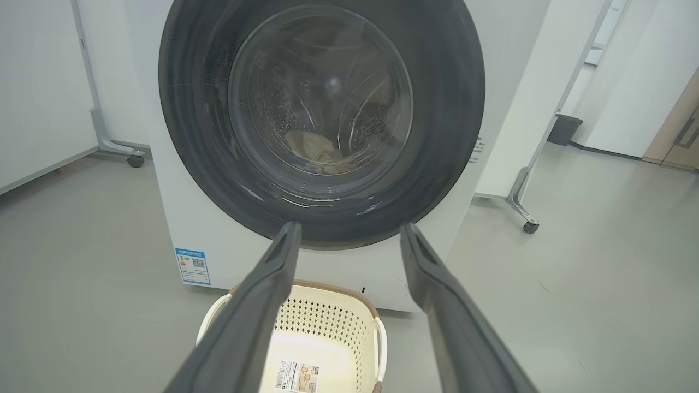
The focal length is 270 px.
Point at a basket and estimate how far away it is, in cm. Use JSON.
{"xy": [327, 322], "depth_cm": 56.6}
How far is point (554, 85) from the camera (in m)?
1.016
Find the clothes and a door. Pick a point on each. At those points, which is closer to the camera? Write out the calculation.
Clothes: pixel (314, 147), depth ≈ 49.6 cm
Door: pixel (180, 109), depth ≈ 40.2 cm
Compare the depths: 40.2 < 49.6
Closer to the camera: door
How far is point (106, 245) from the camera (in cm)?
74.5
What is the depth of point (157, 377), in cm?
47.7
